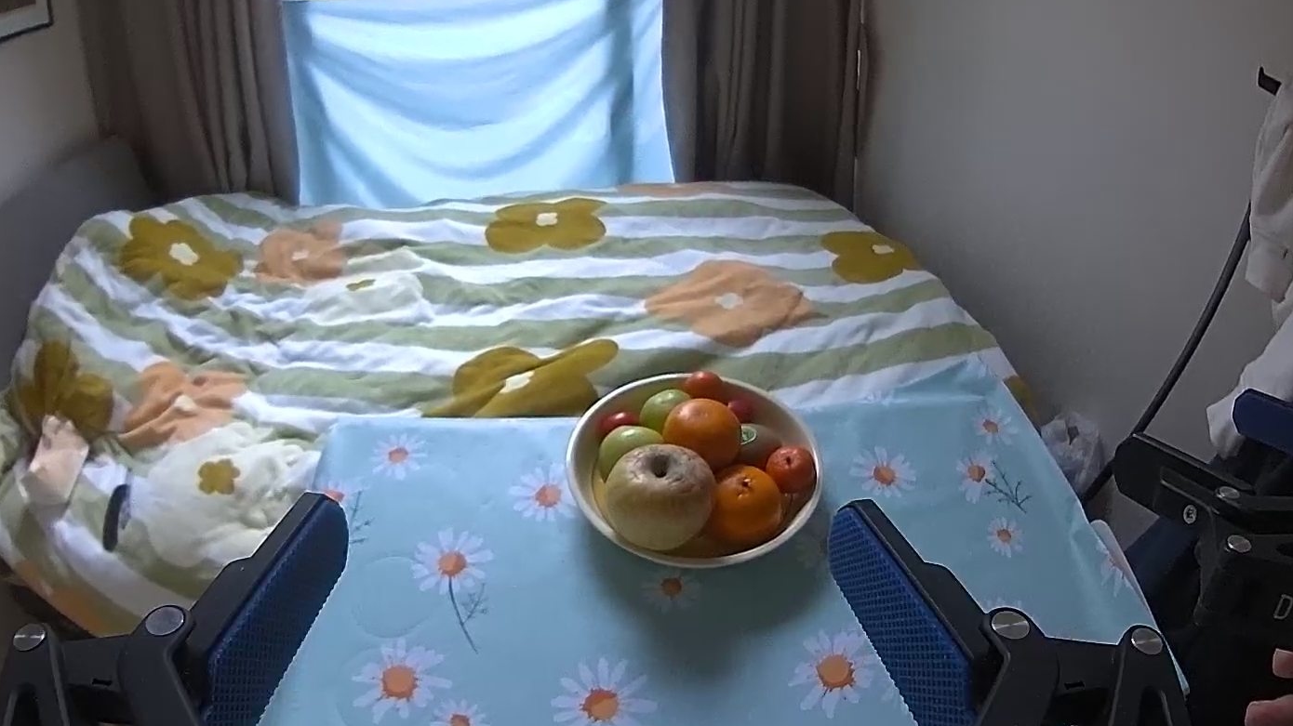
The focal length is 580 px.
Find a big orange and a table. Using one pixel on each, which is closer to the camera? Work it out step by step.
Big orange: at (702, 430), depth ≈ 39.3 cm
Table: at (595, 707), depth ≈ 29.9 cm
Comparison: 29.9 < 39.3
Answer: table
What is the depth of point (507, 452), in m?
0.487
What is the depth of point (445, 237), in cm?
119.7
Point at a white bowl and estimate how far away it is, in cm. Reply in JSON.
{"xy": [586, 503], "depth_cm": 39.6}
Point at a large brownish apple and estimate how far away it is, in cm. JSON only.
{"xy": [659, 495], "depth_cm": 33.7}
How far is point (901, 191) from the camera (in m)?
1.285
